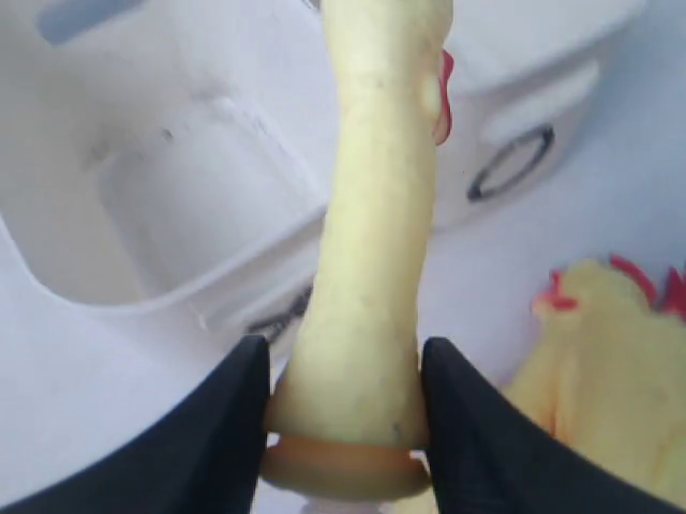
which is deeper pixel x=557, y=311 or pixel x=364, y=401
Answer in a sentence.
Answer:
Of the pair pixel x=557, y=311 and pixel x=364, y=401, the one farther out is pixel x=557, y=311.
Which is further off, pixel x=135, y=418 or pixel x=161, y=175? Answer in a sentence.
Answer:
Comparing pixel x=135, y=418 with pixel x=161, y=175, the object at greater depth is pixel x=161, y=175.
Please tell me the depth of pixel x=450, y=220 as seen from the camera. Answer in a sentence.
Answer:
Measured from the camera, pixel x=450, y=220 is 37.0 cm away.
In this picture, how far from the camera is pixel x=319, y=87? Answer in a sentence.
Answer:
Looking through the camera, pixel x=319, y=87 is about 31.0 cm away.
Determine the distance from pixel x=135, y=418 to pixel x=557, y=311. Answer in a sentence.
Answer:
The distance of pixel x=135, y=418 from pixel x=557, y=311 is about 26.3 cm.
